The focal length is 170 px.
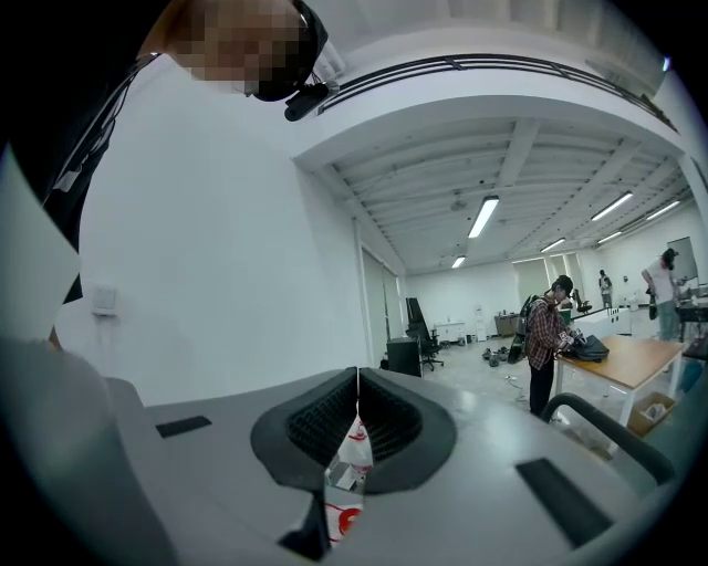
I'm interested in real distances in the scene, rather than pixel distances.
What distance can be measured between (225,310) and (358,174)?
5.685 feet

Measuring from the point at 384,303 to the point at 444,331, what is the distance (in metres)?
2.70

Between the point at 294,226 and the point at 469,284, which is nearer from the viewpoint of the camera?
the point at 294,226

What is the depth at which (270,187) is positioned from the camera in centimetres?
85.9

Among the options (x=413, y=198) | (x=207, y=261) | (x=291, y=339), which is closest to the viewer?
(x=207, y=261)

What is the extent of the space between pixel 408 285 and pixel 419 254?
1423 mm

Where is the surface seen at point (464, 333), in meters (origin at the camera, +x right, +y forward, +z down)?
(3.338, 4.618, 1.483)

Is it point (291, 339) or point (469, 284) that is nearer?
point (291, 339)

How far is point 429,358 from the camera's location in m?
3.66

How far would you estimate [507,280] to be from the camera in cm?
419.9

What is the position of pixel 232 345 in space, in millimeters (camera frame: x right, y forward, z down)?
(-512, 570, 244)

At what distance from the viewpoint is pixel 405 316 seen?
5.11 m

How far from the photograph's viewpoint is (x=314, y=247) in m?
1.22

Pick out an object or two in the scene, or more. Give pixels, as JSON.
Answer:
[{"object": "person", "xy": [543, 338]}, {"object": "jug", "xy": [345, 486]}]

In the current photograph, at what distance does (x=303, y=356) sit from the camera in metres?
0.94

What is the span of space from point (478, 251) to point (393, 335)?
3.42 metres

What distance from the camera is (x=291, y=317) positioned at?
0.91 meters

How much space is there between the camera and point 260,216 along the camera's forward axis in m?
0.79
